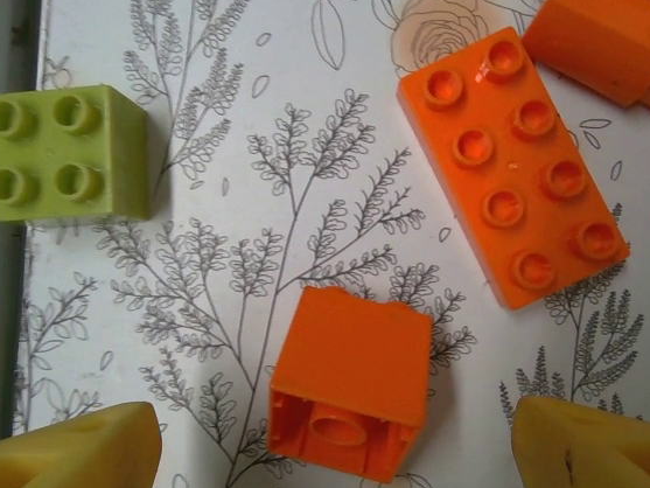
<question>Are the camera and the spot at x=636, y=53 less than 6 inches apart? Return a boolean.</question>
<answer>true</answer>
<question>Depth estimate for the spot at x=63, y=371, please. [inches]</question>
<answer>5.0 inches from the camera.</answer>
<question>Camera-to-spot at x=381, y=461 range? [inches]</question>
<answer>Estimated at 4.2 inches.</answer>
<question>Need the camera-distance difference: the spot at x=375, y=228 minus the spot at x=393, y=344. [inches]</question>
<answer>About 0.8 inches.</answer>
<question>What's the range from the camera to the tipped lego @ x=350, y=377? [inches]</question>
<answer>The depth is 3.7 inches.</answer>
<question>Depth estimate for the spot at x=376, y=160, please. [inches]</question>
<answer>Looks like 4.8 inches.</answer>
<question>The tipped lego @ x=350, y=377 from the spot at x=381, y=461, distance? [inches]</question>
<answer>Close to 1.1 inches.</answer>
<question>What distance is there between the spot at x=376, y=160 and the spot at x=636, y=53? [inches]</question>
<answer>Looks like 2.5 inches.</answer>
